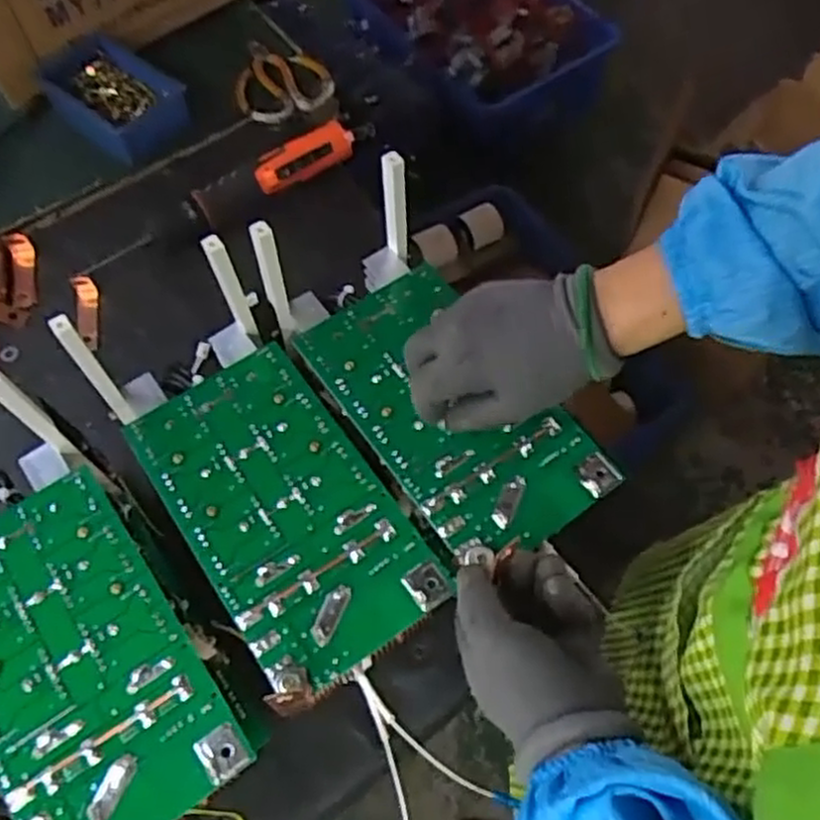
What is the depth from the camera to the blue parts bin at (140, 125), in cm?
81.0
